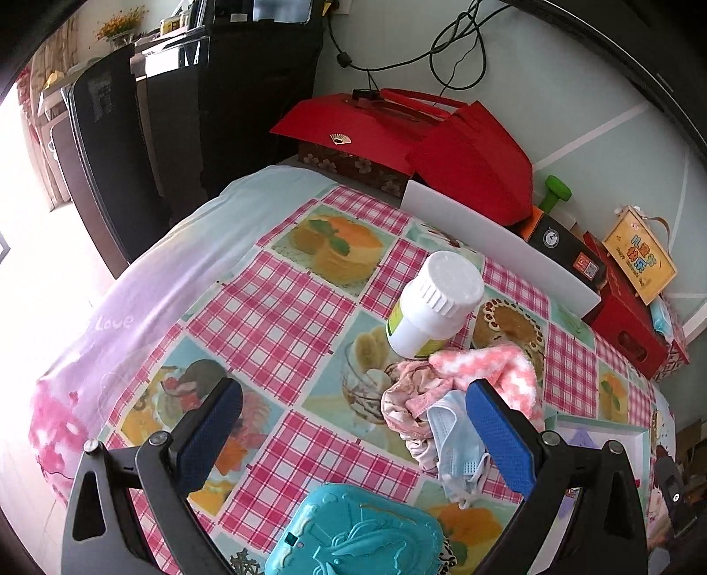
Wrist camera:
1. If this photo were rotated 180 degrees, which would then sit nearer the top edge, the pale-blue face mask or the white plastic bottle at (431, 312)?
the pale-blue face mask
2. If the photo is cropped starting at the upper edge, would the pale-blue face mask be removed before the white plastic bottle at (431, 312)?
no
